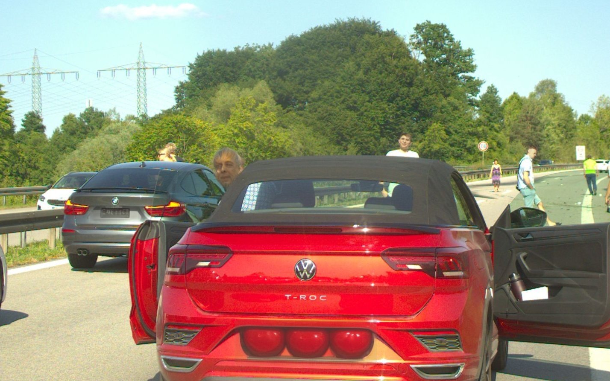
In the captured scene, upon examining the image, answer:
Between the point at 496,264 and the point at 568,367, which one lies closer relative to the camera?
the point at 496,264

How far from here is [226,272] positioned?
7.32 m

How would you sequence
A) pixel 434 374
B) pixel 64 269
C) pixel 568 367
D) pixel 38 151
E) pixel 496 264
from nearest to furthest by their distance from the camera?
pixel 434 374 < pixel 496 264 < pixel 568 367 < pixel 64 269 < pixel 38 151

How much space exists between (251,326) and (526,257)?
9.46 ft

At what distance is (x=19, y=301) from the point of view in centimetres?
1532

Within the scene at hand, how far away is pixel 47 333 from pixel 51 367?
2.12 m

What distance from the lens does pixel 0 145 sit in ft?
250

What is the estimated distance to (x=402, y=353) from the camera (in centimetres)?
725

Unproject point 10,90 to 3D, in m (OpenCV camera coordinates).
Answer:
(-15.41, -5.21, 76.33)

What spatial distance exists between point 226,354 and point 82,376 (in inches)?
122

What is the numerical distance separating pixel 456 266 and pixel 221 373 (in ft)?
4.27

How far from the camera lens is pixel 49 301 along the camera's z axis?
15446mm

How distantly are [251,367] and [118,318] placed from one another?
663 centimetres

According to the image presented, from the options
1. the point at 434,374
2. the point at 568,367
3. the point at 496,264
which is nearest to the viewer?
the point at 434,374

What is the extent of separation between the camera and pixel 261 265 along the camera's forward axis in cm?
741

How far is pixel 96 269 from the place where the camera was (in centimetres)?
1968

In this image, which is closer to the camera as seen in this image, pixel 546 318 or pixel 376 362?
pixel 376 362

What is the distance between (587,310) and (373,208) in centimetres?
239

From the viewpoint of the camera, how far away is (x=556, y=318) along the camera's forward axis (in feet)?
30.9

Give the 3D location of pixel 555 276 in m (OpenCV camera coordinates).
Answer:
(1.61, 0.55, 9.44)

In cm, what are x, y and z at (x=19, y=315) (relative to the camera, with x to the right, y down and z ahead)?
(-275, 119, 1404)

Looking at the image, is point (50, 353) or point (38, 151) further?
point (38, 151)

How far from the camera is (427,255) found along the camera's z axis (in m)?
7.33
